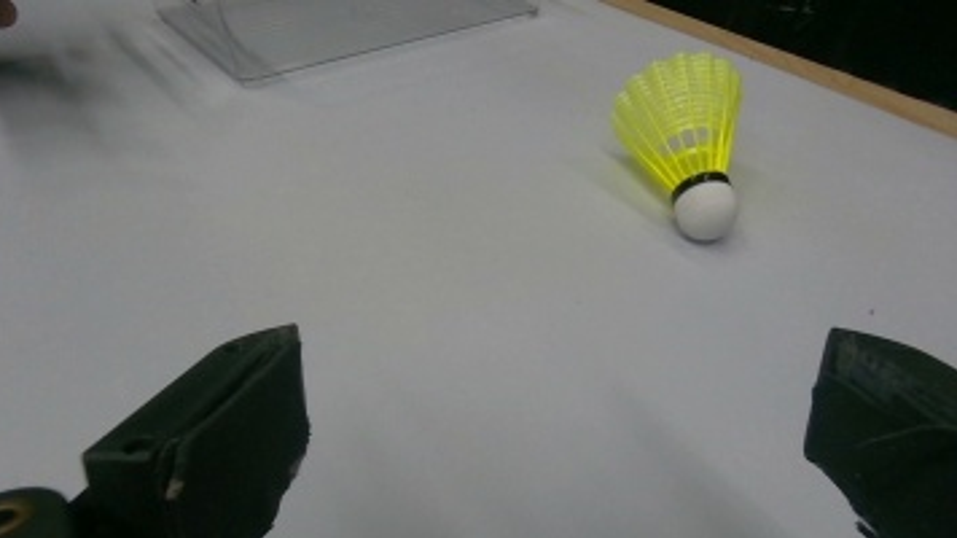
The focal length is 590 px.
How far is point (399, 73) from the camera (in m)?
0.378
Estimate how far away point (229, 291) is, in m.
0.230
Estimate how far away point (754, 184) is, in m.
0.304
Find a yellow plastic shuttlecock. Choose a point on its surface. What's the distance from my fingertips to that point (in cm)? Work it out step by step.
Where the fingertips would meet: at (542, 356), depth ≈ 11.2 cm
Yellow plastic shuttlecock: at (676, 100), depth ≈ 26.6 cm
Ahead = object depth - fingertip depth = 26.6 - 11.2 = 15.4 cm
Right of the fingertips ≈ 7.3 cm
Down from the fingertips ≈ -10.7 cm
Total distance = sqrt(ahead^2 + right^2 + down^2) = sqrt(15.4^2 + 7.3^2 + (-10.7)^2) = 20.1 cm
